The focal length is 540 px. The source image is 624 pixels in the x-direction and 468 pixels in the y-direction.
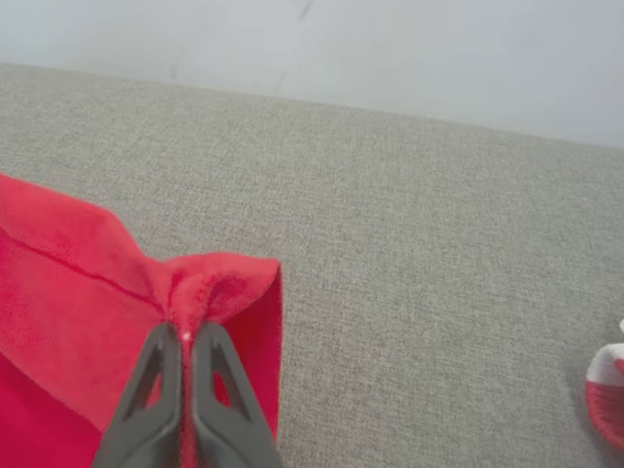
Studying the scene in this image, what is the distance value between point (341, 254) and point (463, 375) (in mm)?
66

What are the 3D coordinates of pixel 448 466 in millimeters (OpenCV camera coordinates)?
(40, 69, 165)

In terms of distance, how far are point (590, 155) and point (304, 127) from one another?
0.16m

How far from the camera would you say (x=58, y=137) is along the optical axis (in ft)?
0.87

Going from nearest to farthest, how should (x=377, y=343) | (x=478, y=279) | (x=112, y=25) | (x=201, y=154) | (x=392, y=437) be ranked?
(x=392, y=437)
(x=377, y=343)
(x=478, y=279)
(x=201, y=154)
(x=112, y=25)

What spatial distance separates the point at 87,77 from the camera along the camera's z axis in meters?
0.34

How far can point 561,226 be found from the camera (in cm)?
26.9

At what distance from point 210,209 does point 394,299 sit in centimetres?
8.6

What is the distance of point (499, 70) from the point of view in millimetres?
488

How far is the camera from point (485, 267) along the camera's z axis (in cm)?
23.6

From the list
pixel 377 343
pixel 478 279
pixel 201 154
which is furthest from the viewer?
pixel 201 154

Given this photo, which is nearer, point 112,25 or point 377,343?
point 377,343

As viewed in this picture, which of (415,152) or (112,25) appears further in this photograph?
(112,25)

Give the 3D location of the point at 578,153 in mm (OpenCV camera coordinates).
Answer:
(148, -44, 341)

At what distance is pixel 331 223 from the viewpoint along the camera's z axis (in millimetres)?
242

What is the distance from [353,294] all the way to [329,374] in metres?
0.04

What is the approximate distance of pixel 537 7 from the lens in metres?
0.45

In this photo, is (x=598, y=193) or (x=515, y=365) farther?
(x=598, y=193)

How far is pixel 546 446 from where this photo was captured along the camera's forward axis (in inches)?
6.95

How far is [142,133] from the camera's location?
0.28 metres

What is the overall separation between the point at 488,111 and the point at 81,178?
0.38 meters

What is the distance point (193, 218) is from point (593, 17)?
373mm

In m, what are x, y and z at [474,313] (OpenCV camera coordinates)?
(0.059, 0.030, 0.214)
